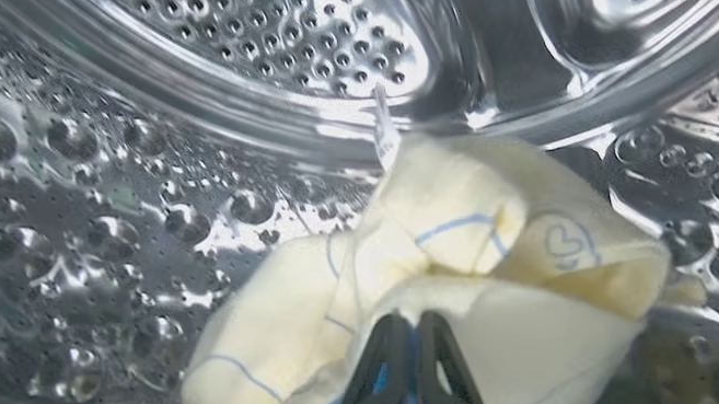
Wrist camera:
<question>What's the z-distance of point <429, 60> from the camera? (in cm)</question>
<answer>It's about 31.1 centimeters away.</answer>
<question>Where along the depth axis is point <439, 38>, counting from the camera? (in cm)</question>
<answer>The depth is 30.2 centimeters.</answer>
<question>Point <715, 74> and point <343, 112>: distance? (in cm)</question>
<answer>My estimate is 20.2 centimeters.</answer>
